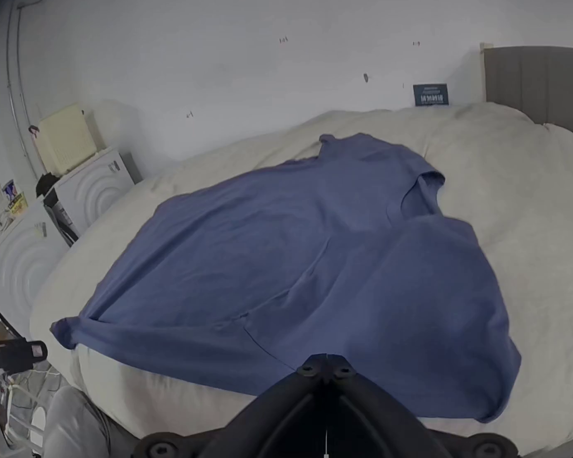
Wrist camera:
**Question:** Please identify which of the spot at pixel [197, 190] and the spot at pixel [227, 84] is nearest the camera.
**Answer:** The spot at pixel [197, 190].

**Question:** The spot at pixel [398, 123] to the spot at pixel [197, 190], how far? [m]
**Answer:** About 0.613 metres.

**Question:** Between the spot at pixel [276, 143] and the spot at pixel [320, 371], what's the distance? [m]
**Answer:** About 0.800 metres.

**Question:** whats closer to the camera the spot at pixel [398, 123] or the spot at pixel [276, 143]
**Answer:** The spot at pixel [398, 123].

